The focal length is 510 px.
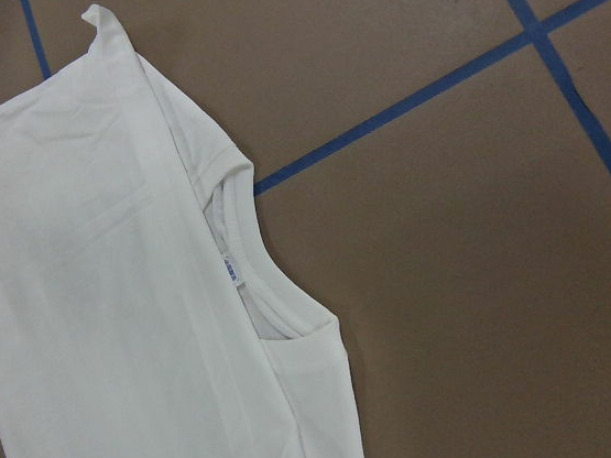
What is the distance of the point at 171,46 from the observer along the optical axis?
0.459 m

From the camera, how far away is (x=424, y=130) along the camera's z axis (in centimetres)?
36.9

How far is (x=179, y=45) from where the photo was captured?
45.5cm

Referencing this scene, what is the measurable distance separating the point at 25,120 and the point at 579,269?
508 mm

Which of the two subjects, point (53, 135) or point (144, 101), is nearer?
point (144, 101)

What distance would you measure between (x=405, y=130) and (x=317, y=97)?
0.251ft

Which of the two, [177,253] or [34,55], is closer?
[177,253]

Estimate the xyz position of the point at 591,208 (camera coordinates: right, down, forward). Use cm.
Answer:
(18.2, -1.3, 32.6)

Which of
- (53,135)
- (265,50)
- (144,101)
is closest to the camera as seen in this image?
(265,50)

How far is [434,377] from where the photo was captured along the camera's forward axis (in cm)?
34.7

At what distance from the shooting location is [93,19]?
0.494 meters

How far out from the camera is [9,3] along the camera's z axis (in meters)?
0.541

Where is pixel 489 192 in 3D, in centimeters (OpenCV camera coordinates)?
(12.5, -2.5, 34.9)

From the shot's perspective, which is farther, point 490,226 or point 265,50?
point 265,50

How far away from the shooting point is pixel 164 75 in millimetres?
457

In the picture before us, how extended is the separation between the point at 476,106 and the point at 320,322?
19.0cm

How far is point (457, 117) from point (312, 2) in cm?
15.5

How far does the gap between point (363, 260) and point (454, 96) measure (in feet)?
0.438

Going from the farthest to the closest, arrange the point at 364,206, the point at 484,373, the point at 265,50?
the point at 265,50, the point at 364,206, the point at 484,373

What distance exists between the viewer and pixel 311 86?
1.330 ft

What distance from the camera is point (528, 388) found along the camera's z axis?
327 millimetres

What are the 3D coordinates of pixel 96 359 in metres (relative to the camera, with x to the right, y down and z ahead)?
(-0.183, 0.115, 0.443)

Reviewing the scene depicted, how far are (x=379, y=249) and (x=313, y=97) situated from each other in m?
0.132
